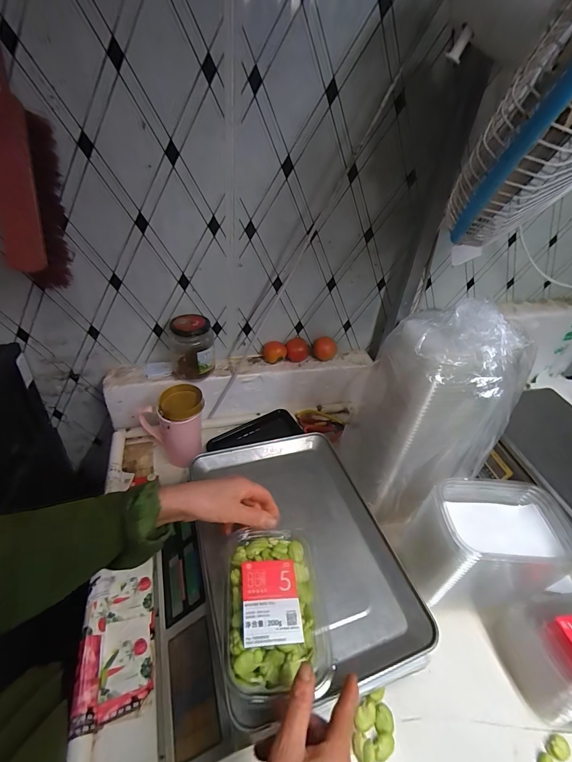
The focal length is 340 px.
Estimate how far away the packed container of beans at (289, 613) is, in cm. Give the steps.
Edges: (278, 530), (278, 692)
Real span ≈ 17.9 cm
Span in the image = 692 − 530 = 162 px
Depth = focal length × real span / span in the image = 340 × 17.9 / 162 = 37.6 cm
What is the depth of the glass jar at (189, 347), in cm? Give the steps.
Edges: (191, 313), (191, 380)
Real span ≈ 13.0 cm
Span in the image = 380 − 313 = 67 px
Depth = focal length × real span / span in the image = 340 × 13.0 / 67 = 66.0 cm
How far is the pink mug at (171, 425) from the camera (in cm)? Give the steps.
Edges: (181, 383), (181, 468)
Real span ≈ 15.5 cm
Span in the image = 468 − 383 = 85 px
Depth = focal length × real span / span in the image = 340 × 15.5 / 85 = 62.0 cm
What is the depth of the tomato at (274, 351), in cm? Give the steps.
Edges: (261, 352), (287, 352)
Real span ≈ 5.7 cm
Span in the image = 287 − 261 = 26 px
Depth = focal length × real span / span in the image = 340 × 5.7 / 26 = 74.5 cm
